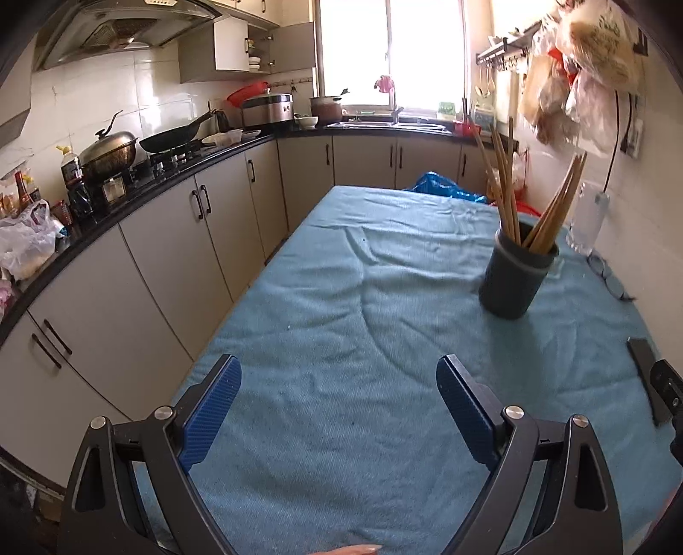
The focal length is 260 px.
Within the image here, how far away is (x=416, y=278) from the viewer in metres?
0.34

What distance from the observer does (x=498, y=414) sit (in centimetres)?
6.5

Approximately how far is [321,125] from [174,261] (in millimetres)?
1263

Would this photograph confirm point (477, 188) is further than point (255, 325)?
Yes

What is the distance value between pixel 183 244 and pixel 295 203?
95.8 centimetres

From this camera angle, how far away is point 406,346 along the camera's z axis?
25.8cm

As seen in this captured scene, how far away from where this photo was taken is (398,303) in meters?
0.31

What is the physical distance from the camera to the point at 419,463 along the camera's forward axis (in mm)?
165

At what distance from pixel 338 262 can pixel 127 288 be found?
0.72m

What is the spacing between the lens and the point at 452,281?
33.5cm

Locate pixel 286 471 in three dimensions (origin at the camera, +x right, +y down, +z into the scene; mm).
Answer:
(-41, 144, 161)

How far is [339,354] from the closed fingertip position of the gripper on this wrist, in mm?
128

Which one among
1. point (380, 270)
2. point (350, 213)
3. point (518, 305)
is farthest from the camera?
point (350, 213)

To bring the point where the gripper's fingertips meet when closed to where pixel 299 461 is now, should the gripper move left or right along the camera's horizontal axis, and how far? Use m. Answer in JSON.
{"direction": "left", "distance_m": 0.031}

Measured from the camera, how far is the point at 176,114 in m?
1.11

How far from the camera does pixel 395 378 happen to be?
230 millimetres

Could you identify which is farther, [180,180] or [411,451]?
[180,180]

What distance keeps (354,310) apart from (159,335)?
2.801ft

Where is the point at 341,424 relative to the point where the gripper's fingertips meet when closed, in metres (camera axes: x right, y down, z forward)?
(0.002, 0.081, 0.066)

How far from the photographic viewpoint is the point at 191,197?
2.814 ft

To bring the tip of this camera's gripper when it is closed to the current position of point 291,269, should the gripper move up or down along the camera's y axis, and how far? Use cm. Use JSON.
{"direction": "up", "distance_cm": 5.6}

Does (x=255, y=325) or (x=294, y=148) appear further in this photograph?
(x=294, y=148)

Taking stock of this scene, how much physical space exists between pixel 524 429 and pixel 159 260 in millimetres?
990

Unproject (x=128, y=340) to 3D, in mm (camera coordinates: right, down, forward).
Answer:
(-693, 183, 641)

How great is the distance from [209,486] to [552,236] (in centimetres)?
42.5

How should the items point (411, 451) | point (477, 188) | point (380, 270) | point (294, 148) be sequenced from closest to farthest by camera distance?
point (411, 451) < point (380, 270) < point (477, 188) < point (294, 148)

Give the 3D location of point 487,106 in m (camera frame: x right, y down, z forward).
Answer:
(1.005, -1.215, 1.267)
